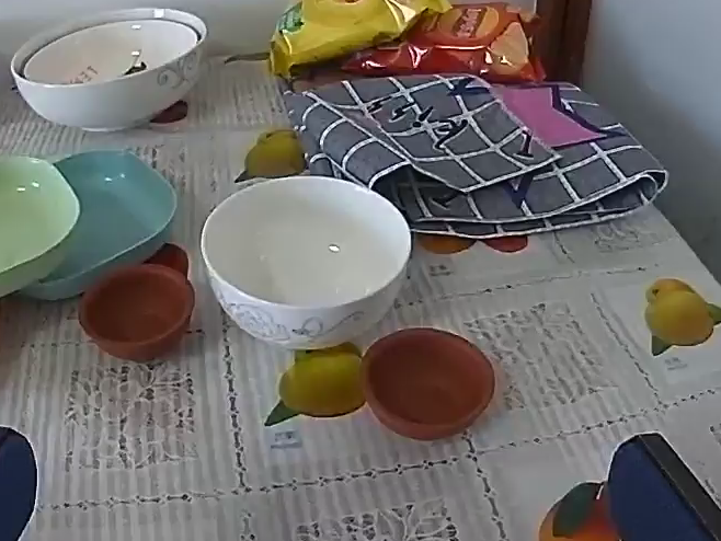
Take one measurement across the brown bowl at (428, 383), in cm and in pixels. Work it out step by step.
Real size: about 7.0 cm
Edges: (364, 383), (494, 383)
Apparent size = 494 - 364 = 130 px
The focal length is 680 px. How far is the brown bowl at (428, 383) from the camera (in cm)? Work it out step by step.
Distance = focal length * real size / apparent size = 680 * 7.0 / 130 = 36.6 cm
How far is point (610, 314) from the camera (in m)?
0.425
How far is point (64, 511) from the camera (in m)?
0.316
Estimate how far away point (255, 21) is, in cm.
75.7
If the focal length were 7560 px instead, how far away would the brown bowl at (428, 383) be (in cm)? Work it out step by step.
Distance = focal length * real size / apparent size = 7560 * 7.0 / 130 = 407.1 cm
